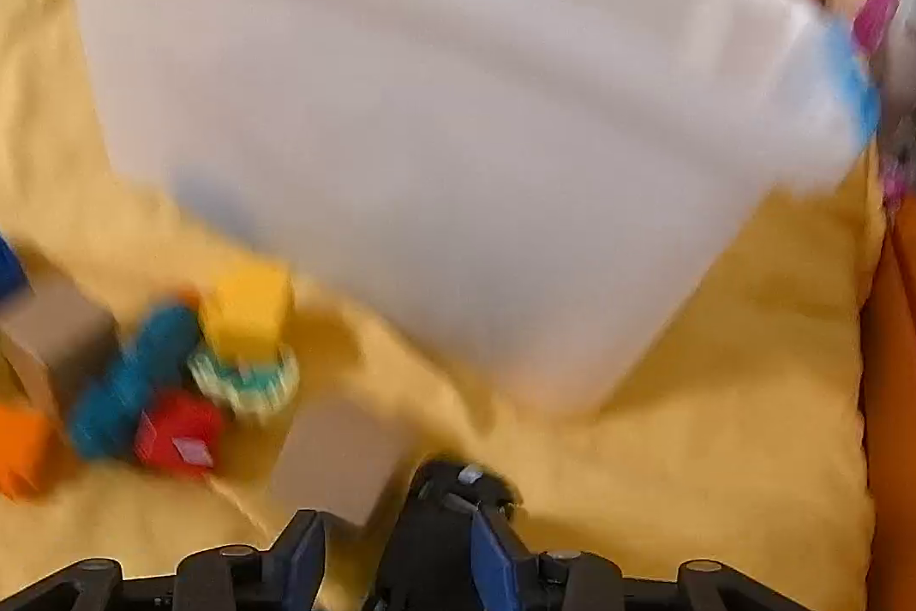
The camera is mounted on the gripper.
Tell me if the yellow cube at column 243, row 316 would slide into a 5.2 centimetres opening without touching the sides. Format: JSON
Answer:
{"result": true}
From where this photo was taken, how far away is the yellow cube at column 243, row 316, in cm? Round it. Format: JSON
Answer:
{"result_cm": 18}
